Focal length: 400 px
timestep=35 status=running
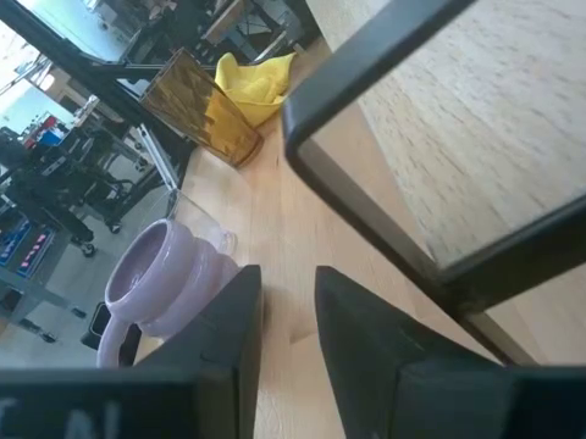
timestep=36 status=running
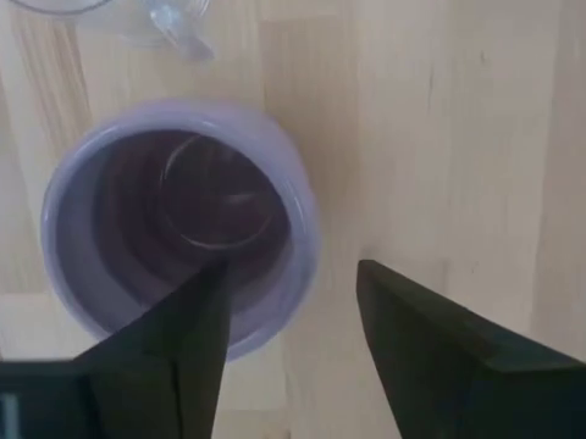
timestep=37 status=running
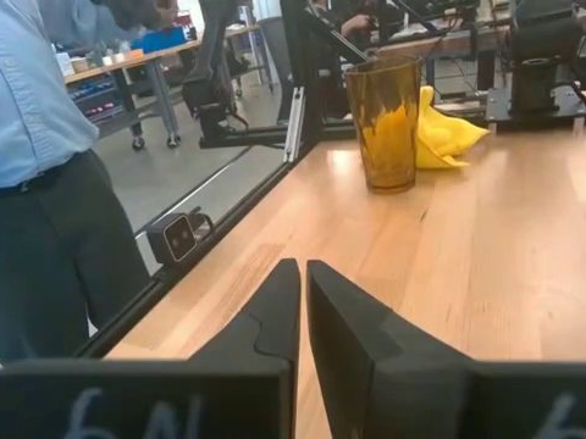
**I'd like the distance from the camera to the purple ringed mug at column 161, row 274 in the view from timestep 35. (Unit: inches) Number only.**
10.7

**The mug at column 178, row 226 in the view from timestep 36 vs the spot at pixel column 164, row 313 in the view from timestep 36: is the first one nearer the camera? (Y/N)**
N

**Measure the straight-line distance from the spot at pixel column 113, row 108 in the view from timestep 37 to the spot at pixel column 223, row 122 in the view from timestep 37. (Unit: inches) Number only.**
139.3

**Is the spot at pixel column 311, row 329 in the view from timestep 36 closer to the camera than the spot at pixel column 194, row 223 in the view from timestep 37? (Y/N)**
Y

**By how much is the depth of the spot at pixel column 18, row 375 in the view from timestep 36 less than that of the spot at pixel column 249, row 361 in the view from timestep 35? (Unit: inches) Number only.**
1.6

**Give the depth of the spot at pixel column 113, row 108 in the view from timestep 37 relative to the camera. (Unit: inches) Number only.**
153.1

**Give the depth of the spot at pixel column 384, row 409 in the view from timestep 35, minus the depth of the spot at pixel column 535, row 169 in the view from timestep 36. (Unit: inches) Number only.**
-5.8

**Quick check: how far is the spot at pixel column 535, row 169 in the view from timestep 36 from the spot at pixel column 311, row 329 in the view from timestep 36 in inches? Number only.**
5.8

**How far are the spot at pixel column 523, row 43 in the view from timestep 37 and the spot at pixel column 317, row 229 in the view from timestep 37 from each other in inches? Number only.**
16.4

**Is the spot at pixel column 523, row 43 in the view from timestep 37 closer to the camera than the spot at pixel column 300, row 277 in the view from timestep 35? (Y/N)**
N

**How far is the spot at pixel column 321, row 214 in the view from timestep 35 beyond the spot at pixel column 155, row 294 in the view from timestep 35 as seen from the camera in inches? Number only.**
3.7

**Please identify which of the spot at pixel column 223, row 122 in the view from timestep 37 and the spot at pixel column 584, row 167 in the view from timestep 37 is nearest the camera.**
spot at pixel column 584, row 167 in the view from timestep 37

